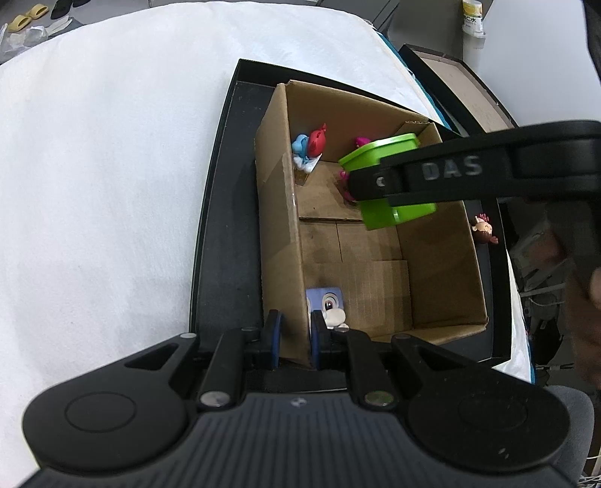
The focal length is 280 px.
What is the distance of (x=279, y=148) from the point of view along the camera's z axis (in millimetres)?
177

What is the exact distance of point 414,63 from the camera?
0.487 meters

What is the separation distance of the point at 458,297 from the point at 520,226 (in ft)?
2.683

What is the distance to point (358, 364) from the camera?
0.076 m

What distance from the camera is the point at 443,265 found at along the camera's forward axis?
0.743ft

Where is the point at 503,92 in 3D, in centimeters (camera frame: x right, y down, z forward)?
(69.1, -53.5, 63.1)

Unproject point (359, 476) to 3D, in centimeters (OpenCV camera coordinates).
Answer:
(1.1, 4.0, 3.7)

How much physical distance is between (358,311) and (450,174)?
0.580ft

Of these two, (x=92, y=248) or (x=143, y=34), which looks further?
(x=143, y=34)

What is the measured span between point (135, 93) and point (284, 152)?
22.4 cm

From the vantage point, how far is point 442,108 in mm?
495

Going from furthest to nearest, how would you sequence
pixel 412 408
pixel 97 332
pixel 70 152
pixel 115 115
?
pixel 115 115 > pixel 70 152 > pixel 97 332 > pixel 412 408

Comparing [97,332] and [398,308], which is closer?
[97,332]

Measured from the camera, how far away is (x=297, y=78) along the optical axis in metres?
0.297

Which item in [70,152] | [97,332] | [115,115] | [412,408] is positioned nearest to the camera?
[412,408]

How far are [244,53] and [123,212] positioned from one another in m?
0.269

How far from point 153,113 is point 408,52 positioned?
557mm

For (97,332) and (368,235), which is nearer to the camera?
(97,332)

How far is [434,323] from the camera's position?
0.232 metres

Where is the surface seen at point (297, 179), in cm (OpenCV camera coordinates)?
(0.0, -6.9, 26.2)

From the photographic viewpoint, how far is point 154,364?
0.076 m

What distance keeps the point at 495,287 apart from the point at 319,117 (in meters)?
0.354

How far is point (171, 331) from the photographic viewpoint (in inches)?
7.91
